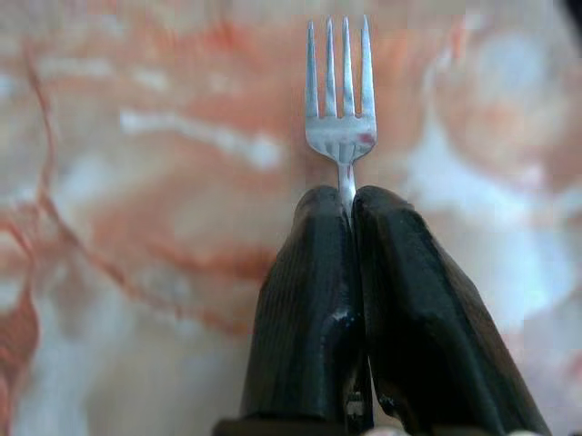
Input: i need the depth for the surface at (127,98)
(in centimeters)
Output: That's 15.7 centimeters.
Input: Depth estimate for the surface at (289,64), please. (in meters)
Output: 0.163 meters.
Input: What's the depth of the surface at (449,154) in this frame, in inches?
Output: Close to 5.1 inches.
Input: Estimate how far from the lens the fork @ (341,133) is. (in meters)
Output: It's 0.130 meters away.
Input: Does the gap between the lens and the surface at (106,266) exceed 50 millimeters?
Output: Yes
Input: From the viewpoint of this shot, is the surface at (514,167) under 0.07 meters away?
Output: No
